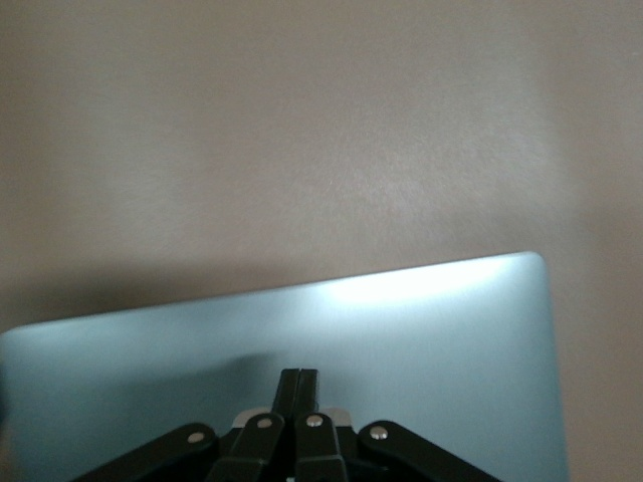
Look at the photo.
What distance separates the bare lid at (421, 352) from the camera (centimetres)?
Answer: Maybe 22.4 centimetres.
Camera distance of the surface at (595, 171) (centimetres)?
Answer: 24.4 centimetres, roughly.
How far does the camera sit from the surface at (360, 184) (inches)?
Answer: I'd estimate 8.8 inches.
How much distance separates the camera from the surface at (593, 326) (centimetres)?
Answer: Around 24.4 centimetres.
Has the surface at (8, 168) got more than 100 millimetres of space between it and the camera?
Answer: Yes.
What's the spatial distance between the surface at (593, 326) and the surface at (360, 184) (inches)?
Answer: Estimated: 6.9 inches.
